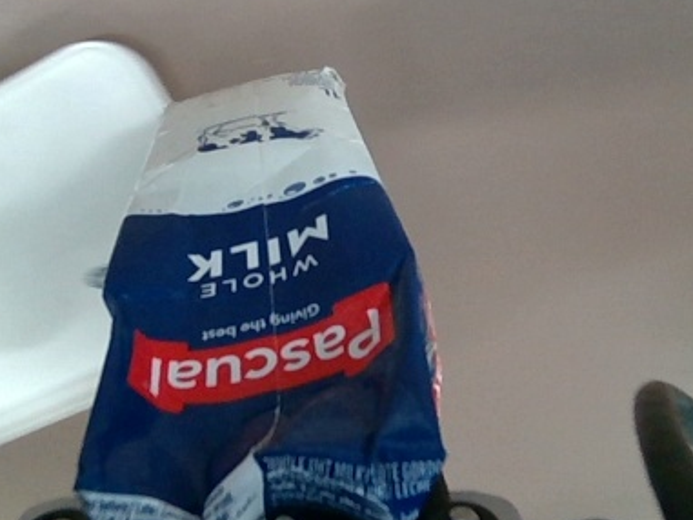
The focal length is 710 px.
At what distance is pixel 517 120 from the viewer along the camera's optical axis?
422 millimetres

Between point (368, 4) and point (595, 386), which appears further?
point (595, 386)

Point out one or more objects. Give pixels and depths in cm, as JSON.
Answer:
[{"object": "tray", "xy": [11, 215], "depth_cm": 44.1}, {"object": "carton", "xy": [264, 357], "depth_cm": 12.7}]

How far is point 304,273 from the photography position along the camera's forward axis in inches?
5.52

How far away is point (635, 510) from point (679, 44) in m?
0.370

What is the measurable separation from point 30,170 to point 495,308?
0.316m

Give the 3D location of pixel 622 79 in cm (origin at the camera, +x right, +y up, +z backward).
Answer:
(16.3, 10.7, -41.0)

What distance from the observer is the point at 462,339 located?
498mm

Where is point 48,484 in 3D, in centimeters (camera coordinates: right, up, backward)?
(-23.3, -17.5, -55.6)

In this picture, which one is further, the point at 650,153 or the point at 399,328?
the point at 650,153

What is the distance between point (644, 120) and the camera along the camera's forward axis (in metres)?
0.423

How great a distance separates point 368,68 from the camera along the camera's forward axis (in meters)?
0.405

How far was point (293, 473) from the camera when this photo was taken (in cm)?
10.8

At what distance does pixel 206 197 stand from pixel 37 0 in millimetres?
292

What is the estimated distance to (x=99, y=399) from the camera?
0.414ft

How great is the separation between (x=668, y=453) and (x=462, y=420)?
403 mm

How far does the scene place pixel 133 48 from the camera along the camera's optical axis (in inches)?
15.64

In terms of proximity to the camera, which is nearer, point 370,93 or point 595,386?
point 370,93
